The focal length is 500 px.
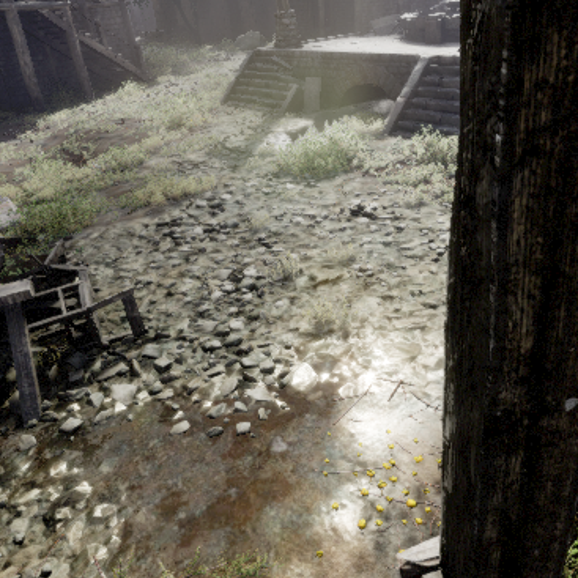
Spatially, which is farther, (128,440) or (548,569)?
(128,440)

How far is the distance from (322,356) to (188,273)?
103 inches

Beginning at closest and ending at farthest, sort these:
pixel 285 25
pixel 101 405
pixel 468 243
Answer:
pixel 468 243 < pixel 101 405 < pixel 285 25

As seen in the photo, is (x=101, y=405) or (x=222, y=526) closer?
(x=222, y=526)

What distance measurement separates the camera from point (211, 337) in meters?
5.51

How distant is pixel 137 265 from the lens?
7.19 meters

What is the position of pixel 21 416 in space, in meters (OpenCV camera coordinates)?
(-2.39, 1.11, 4.85)

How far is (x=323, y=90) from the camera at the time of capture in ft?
50.0

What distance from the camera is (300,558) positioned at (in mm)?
3370

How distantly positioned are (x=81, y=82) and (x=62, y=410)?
65.7ft

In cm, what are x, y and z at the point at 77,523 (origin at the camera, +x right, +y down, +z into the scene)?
(-146, 161, 383)

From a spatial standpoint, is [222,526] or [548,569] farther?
[222,526]

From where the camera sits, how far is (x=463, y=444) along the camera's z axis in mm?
1389

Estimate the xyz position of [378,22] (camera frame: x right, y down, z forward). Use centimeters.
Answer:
(355, -1053, 1872)

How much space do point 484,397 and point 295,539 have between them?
2708mm

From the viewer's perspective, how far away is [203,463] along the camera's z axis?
411cm

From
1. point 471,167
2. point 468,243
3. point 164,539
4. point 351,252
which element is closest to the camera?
point 471,167

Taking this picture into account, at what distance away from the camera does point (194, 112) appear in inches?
577

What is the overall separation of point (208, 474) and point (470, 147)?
141 inches

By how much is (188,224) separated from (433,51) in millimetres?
9099

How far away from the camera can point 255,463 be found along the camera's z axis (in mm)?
4037

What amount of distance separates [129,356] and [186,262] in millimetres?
2049

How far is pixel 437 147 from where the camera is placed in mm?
10055
